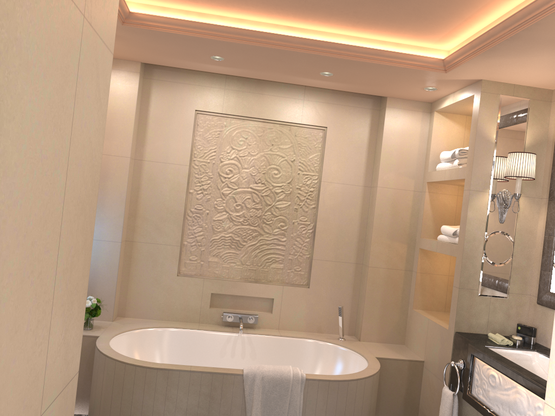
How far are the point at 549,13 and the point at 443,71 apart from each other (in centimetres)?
97

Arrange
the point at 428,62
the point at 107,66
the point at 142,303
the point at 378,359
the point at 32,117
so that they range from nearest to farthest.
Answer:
the point at 32,117 < the point at 107,66 < the point at 428,62 < the point at 378,359 < the point at 142,303

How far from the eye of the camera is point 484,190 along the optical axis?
3.12m

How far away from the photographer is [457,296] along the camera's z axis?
3.13m

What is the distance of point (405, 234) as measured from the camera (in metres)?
3.85

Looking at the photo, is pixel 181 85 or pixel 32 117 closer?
pixel 32 117

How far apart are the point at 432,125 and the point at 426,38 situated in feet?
3.35

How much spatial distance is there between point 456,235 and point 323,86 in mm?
1487

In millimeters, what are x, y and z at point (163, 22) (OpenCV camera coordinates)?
(-673, -1096, 2837)

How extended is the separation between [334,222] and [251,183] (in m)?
0.75

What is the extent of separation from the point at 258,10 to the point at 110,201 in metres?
1.78

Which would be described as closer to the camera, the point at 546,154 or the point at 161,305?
the point at 546,154

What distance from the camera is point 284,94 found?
3.88 meters

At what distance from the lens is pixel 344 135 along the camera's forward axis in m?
3.94

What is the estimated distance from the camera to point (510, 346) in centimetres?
287

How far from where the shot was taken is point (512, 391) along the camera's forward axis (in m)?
2.43

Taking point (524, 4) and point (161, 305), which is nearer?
point (524, 4)

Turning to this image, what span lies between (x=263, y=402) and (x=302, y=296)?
1.24 meters

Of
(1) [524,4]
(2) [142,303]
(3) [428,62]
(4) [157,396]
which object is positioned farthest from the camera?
(2) [142,303]

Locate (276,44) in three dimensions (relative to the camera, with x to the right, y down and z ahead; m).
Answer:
(-0.01, -1.00, 2.94)

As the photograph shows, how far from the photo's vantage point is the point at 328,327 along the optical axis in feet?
13.0

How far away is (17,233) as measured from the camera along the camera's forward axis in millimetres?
593

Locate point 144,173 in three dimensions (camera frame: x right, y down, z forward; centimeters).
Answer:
(-104, -27, 376)
